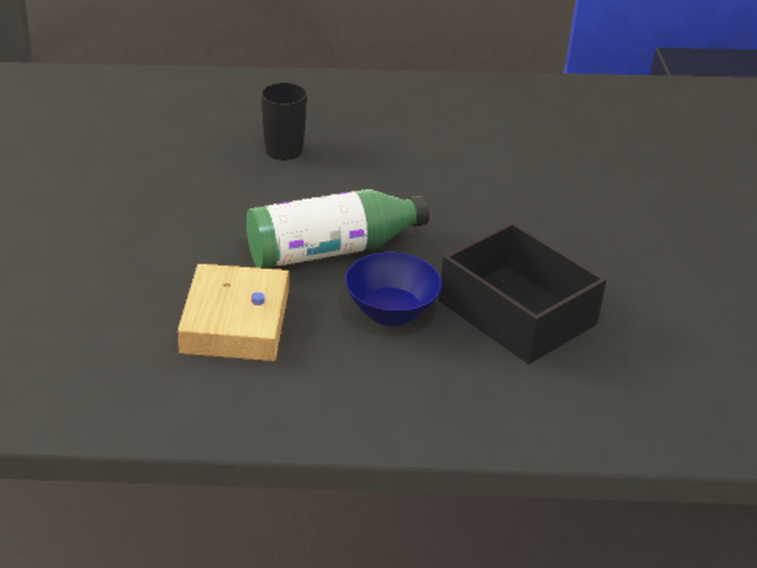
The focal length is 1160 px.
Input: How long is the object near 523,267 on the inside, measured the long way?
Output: 10.8cm
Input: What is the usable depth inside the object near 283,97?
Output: 7.1cm
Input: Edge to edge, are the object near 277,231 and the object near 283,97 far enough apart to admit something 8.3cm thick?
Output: yes
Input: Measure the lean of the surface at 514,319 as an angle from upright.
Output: 0°
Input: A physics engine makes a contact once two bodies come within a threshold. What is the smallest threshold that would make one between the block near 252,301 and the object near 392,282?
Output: 5.6cm
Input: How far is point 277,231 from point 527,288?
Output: 24.6cm
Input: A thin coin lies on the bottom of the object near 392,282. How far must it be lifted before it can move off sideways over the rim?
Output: 2.9cm
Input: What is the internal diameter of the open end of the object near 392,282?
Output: 8.6cm
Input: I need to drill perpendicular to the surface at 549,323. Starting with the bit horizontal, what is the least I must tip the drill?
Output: 0°
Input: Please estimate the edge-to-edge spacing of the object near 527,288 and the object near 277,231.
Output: 7.7cm
